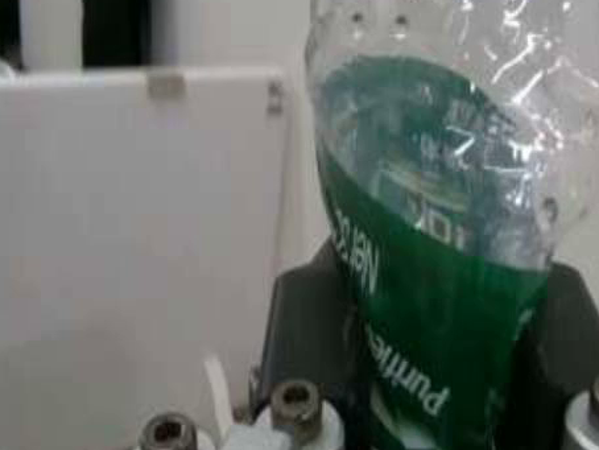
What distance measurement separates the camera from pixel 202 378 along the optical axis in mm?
931

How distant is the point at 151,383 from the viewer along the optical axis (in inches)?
34.77

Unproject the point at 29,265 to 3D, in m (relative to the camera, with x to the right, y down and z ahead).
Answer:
(-0.300, 0.035, 0.746)

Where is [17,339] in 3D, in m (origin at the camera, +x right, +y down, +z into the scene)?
(-0.321, 0.100, 0.760)

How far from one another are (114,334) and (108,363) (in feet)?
0.10

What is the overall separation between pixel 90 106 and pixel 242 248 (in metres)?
0.26

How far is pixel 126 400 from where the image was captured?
2.851 ft

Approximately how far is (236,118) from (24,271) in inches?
11.29

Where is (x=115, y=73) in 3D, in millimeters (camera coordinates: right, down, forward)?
(-208, -129, 760)

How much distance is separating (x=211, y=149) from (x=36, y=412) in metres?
0.32

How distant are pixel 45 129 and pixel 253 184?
0.899 feet

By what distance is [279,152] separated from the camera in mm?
899

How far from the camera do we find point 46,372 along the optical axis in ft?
2.60

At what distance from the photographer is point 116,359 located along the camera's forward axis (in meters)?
0.84

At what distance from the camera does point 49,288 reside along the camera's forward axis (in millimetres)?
766

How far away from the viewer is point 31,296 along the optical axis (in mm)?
756

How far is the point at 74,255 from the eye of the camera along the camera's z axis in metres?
0.77
